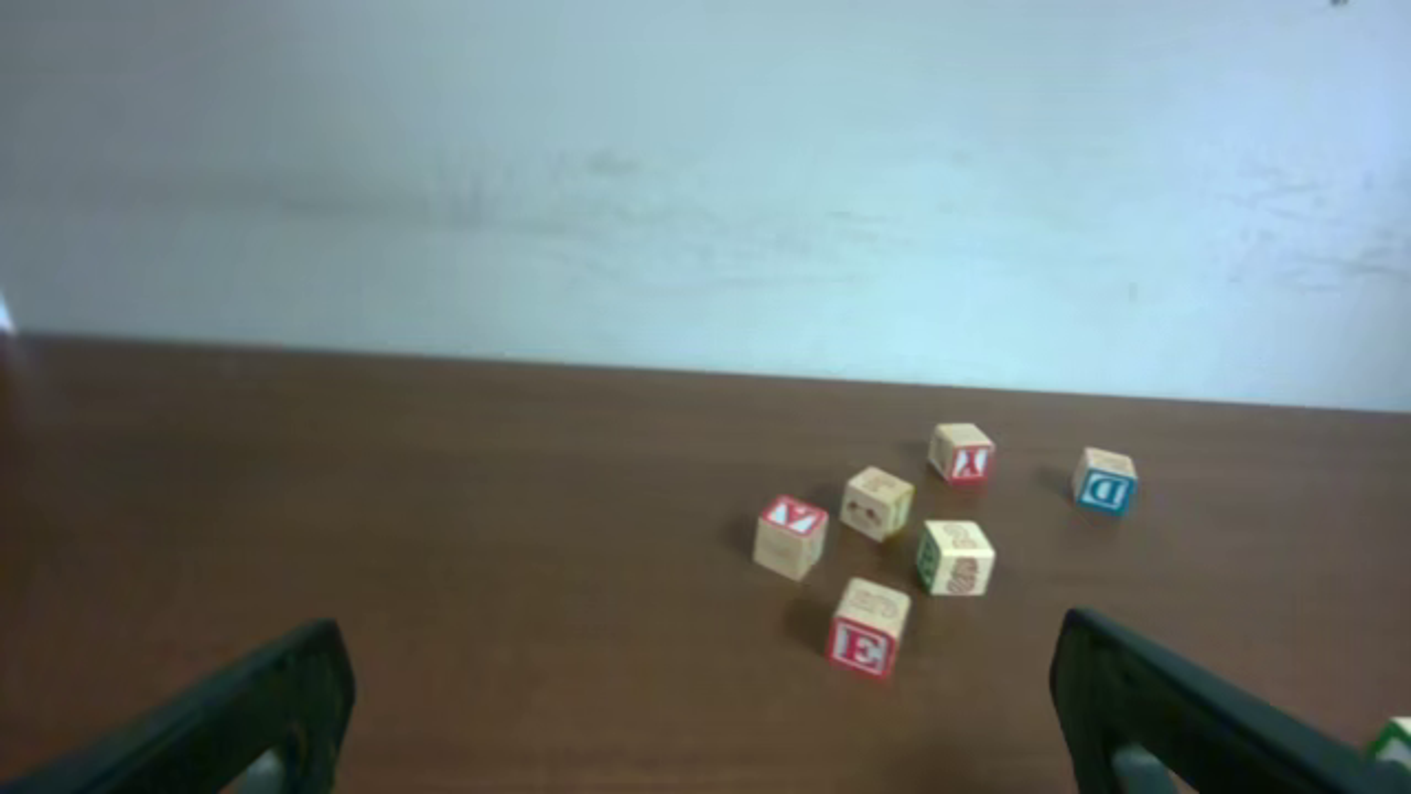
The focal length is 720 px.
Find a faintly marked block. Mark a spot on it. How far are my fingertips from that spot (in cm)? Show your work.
Where the fingertips would meet: at (700, 652), depth ≈ 9.5 cm
Faintly marked block: at (790, 530), depth ≈ 38.5 cm
Forward = object depth - fingertip depth = 38.5 - 9.5 = 29.0 cm
Right of the fingertips ≈ 4.6 cm
Down from the fingertips ≈ 3.7 cm
Total distance = √(forward² + right² + down²) = √(29.0² + 4.6² + 3.7²) = 29.6 cm
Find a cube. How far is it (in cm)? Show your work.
Pixel: (869, 618)
Edge pixels: (854, 668), (881, 587)
Span in pixels = √((881 - 854)² + (668 - 587)²) = 85 px
Real span ≈ 4.0 cm
Distance from the camera = focal length · real span / span in pixels = 720 · 4.0 / 85 = 33.9 cm
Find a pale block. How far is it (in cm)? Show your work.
Pixel: (878, 495)
Edge pixels: (845, 488), (904, 518)
Span in pixels = √((904 - 845)² + (518 - 488)²) = 66 px
Real span ≈ 4.0 cm
Distance from the camera = focal length · real span / span in pixels = 720 · 4.0 / 66 = 43.6 cm
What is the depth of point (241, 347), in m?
0.601
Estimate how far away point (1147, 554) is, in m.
0.445
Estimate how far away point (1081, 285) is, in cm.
61.3
